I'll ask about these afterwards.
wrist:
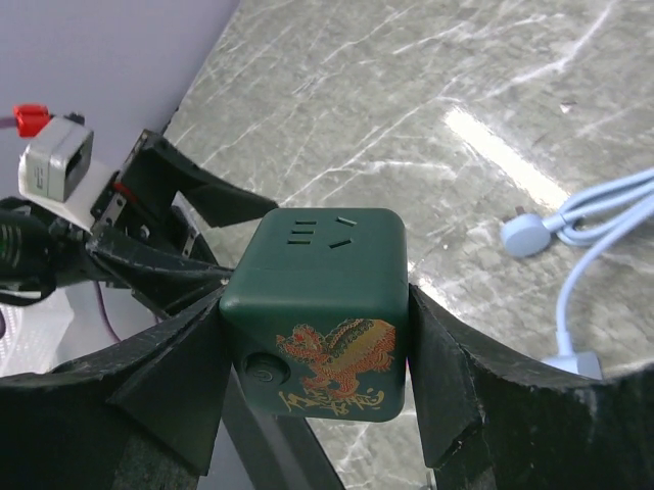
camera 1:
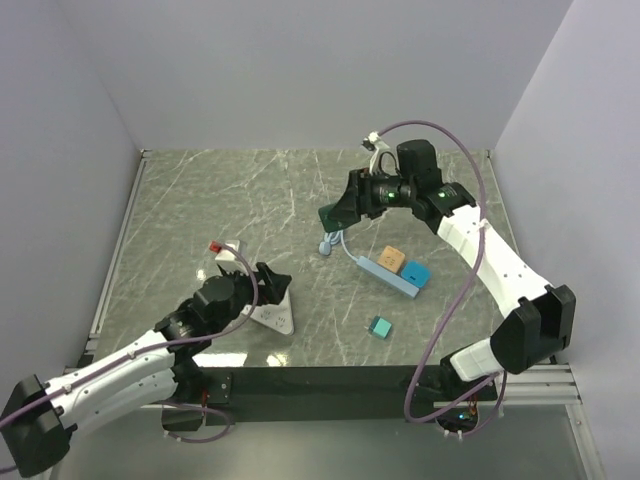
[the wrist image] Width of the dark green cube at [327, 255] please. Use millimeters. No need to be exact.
54 mm.
